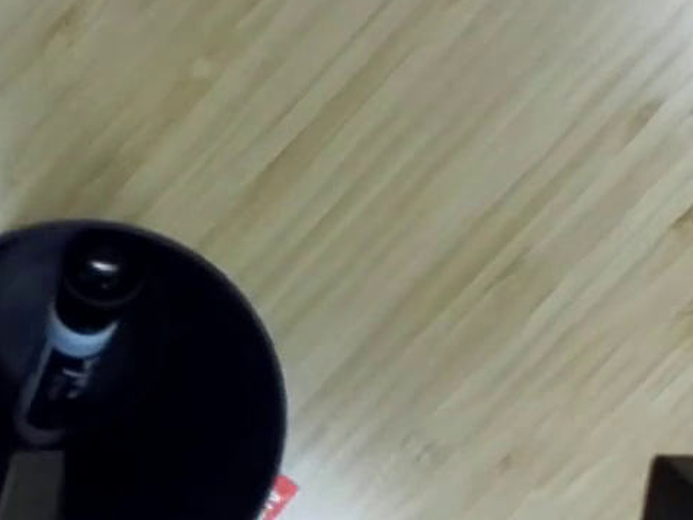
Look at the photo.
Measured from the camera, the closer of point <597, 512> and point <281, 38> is point <281, 38>.
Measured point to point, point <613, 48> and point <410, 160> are 0.07 metres apart.
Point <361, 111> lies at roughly 0.35 metres from the camera.
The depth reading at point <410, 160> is 0.35 metres.
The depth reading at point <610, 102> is 0.37 metres.
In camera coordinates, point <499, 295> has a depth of 0.37 metres.
